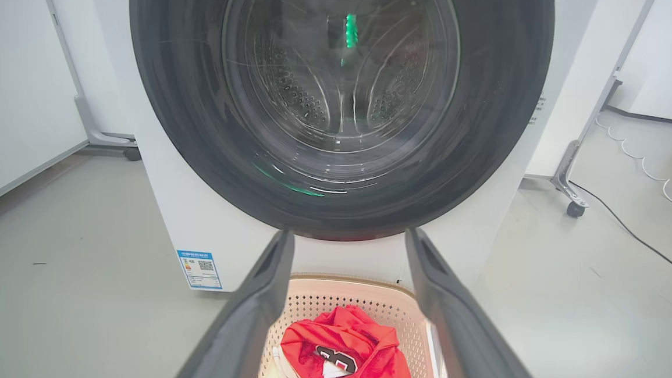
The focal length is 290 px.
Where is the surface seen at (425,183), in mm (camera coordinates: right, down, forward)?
(121, -7, 382)

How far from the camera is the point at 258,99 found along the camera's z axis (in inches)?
15.55

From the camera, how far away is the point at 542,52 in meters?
0.29

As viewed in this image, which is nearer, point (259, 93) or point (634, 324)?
point (259, 93)

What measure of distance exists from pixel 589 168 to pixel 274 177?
1.52m

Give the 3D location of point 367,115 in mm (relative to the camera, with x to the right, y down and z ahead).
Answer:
(45, -104, 411)

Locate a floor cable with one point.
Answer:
(658,252)

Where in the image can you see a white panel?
[19,99]

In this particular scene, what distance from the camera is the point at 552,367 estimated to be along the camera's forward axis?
492 millimetres

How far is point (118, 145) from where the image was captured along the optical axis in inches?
37.01

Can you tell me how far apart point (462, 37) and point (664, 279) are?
0.94 metres

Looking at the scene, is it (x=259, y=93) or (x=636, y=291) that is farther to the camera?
(x=636, y=291)

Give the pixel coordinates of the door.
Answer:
(349, 234)

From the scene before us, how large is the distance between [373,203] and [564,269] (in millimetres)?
658

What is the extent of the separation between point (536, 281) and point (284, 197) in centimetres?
65.8

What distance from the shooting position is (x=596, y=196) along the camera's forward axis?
105.6 centimetres

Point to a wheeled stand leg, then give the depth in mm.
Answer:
(573, 204), 927 mm

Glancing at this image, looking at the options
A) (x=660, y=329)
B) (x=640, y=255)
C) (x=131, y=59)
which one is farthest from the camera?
(x=640, y=255)

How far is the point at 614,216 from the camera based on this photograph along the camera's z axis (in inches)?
37.12

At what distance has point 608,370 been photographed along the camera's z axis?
1.594ft

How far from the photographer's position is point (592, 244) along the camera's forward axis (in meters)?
0.81
